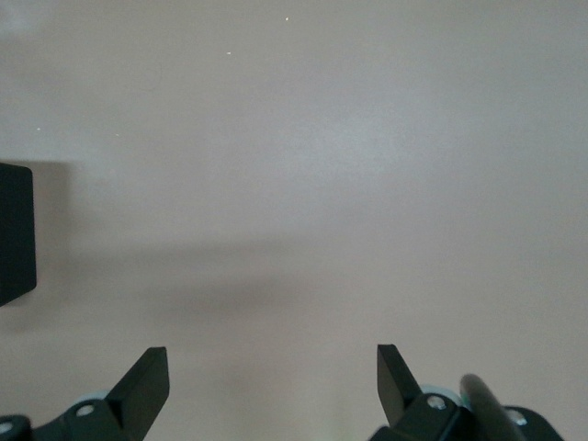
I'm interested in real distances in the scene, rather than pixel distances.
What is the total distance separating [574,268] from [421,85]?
16.98 inches

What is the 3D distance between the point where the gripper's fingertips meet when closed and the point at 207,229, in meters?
0.50

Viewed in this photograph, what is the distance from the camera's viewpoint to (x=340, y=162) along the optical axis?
621 mm

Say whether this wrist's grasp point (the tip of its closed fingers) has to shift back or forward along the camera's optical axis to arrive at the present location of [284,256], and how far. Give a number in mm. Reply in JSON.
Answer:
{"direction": "forward", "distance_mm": 475}

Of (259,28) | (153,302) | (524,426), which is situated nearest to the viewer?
(524,426)

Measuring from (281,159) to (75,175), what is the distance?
367mm

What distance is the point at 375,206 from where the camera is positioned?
0.63m

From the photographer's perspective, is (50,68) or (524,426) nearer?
(524,426)

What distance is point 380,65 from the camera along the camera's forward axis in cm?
60.4

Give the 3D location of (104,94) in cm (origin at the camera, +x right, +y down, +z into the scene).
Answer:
(-33.3, -22.2, 61.2)

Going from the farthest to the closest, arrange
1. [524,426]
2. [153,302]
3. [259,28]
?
[153,302], [259,28], [524,426]

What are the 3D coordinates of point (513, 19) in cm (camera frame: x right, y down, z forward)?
(36.6, -34.1, 59.4)

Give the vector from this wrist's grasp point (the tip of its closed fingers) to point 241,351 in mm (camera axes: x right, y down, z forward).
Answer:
(-92, 181, 494)

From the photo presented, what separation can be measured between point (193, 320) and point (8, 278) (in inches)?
11.59

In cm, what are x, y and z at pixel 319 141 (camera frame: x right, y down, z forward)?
(4.0, -14.0, 61.8)

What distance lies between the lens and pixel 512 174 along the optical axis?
2.036 feet

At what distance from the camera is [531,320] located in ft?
2.12

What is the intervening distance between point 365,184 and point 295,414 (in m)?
0.45

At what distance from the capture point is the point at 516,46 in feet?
1.96

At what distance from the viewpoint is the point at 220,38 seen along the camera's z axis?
0.60 metres

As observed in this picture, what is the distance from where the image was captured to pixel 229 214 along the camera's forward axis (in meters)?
0.63

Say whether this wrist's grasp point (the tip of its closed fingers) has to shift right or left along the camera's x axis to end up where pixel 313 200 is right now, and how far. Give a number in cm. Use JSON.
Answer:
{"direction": "right", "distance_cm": 4.1}

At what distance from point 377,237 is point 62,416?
57.0 centimetres

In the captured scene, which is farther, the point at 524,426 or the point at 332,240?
the point at 332,240

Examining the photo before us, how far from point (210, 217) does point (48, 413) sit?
0.49m

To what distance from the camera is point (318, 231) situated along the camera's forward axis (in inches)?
24.96
